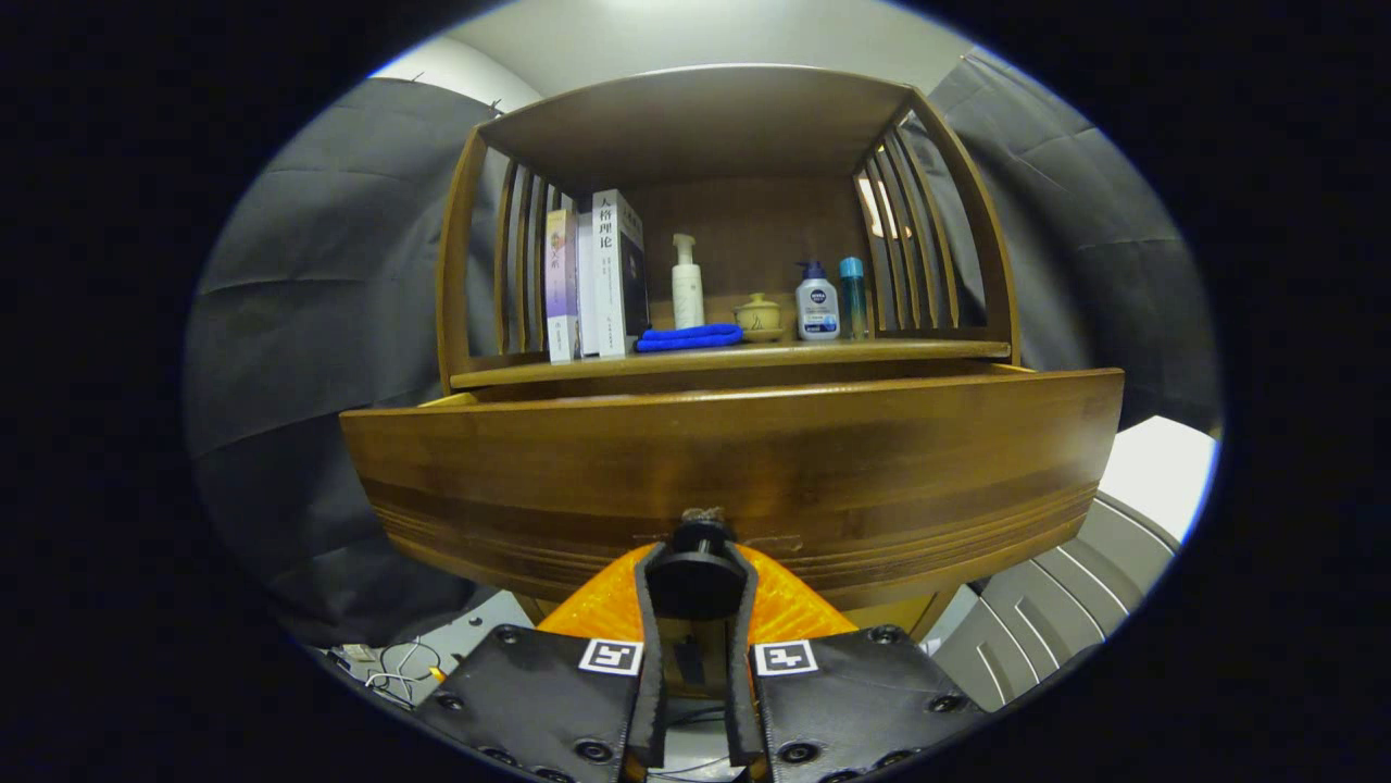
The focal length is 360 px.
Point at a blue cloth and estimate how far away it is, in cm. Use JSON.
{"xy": [707, 335], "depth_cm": 44.8}
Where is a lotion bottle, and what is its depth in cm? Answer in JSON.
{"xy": [688, 297], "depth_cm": 48.8}
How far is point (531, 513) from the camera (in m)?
0.163
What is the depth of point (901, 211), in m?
0.368
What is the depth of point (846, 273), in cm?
46.6
